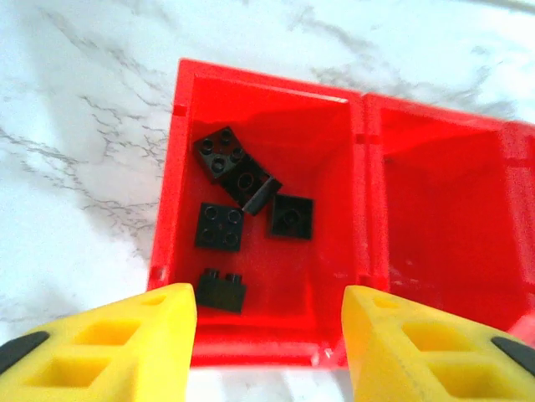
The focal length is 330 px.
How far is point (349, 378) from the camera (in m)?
0.248
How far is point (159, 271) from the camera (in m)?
0.163
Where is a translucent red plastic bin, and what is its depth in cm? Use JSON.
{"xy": [320, 137], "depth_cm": 24.6}
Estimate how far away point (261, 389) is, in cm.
23.2
